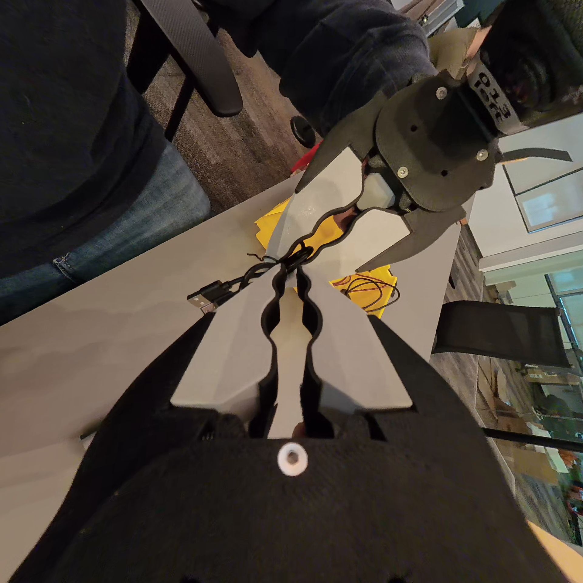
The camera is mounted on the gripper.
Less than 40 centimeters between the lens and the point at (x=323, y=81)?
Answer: Yep.
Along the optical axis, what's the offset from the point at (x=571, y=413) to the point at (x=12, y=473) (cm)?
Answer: Around -410.9 centimeters.
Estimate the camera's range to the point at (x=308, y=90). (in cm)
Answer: Around 24.4 centimeters.
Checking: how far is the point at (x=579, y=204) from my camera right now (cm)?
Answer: Around 369.0 centimeters.
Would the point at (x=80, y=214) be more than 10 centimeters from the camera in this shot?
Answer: Yep.
